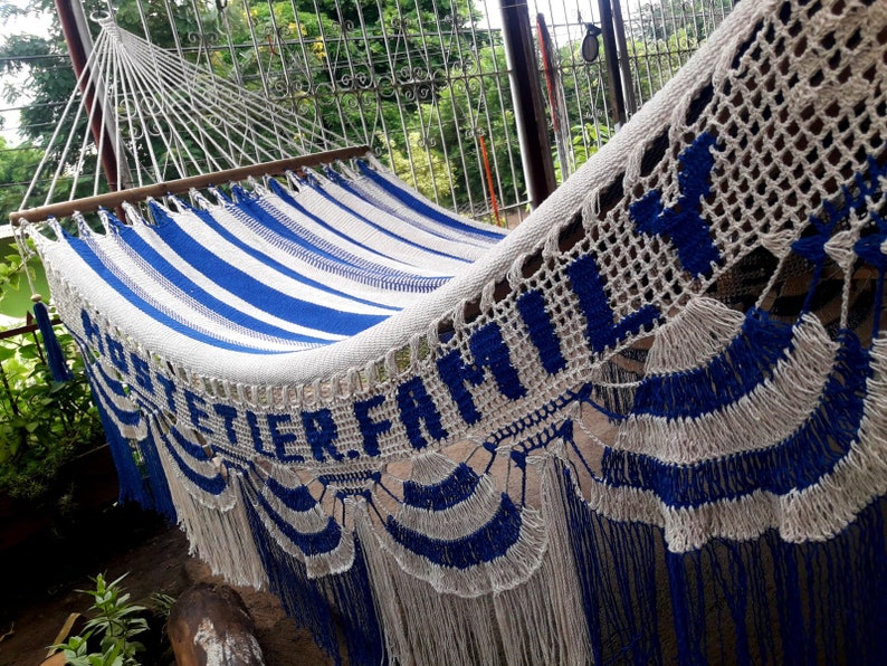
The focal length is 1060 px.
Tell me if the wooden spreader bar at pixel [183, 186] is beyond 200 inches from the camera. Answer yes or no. No
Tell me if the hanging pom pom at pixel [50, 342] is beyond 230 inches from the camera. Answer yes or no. No
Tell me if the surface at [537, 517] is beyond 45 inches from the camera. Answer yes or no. Yes
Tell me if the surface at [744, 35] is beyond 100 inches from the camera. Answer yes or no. No
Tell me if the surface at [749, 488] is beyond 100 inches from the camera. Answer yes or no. No
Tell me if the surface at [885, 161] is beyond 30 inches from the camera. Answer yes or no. Yes
